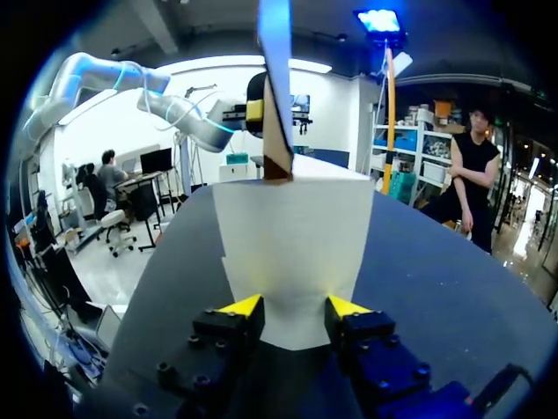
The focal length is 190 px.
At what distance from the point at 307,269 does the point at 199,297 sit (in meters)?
0.150

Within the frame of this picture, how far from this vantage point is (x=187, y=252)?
0.263 metres

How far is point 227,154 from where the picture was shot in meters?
2.760

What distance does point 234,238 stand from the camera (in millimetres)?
96

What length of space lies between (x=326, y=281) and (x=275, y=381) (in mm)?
92

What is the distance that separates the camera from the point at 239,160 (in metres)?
2.783

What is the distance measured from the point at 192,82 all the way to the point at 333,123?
2.743 meters

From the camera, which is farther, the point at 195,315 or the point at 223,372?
the point at 195,315

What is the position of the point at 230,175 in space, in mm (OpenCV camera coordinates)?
(-761, -532, 2774)

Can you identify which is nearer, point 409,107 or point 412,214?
point 412,214

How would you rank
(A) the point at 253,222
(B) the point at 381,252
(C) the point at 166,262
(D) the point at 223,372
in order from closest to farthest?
(D) the point at 223,372, (A) the point at 253,222, (C) the point at 166,262, (B) the point at 381,252

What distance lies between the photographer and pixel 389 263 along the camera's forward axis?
231 millimetres

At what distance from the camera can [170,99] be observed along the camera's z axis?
1.502ft

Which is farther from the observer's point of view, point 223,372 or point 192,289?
point 192,289

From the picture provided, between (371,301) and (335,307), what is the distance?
114 millimetres

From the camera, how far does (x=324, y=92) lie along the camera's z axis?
2.975 m

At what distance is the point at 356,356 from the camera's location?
5.3 centimetres

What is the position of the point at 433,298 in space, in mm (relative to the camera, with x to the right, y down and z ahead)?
(194, 109, 150)

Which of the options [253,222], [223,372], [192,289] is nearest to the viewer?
[223,372]

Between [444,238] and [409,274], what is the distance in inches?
8.67

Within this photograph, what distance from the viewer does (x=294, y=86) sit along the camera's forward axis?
9.314 feet

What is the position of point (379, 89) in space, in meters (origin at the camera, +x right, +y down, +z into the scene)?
(2.020, -2.592, 2.835)

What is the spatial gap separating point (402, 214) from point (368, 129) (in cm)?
344.3
